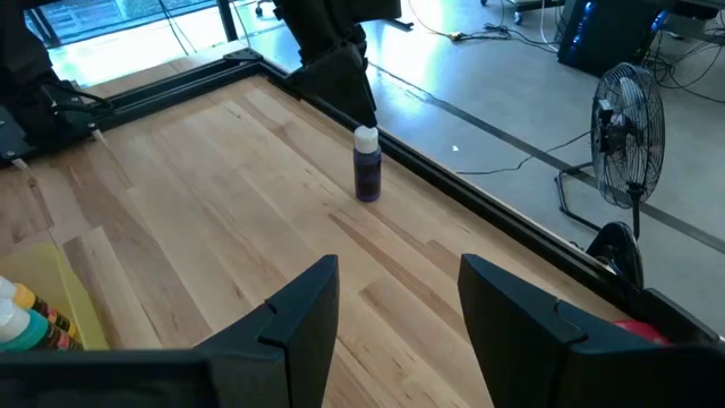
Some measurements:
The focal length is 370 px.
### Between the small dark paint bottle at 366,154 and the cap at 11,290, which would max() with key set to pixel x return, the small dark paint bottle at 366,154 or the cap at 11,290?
the small dark paint bottle

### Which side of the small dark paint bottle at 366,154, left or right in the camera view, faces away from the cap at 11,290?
right

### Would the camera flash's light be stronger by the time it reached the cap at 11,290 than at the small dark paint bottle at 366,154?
yes

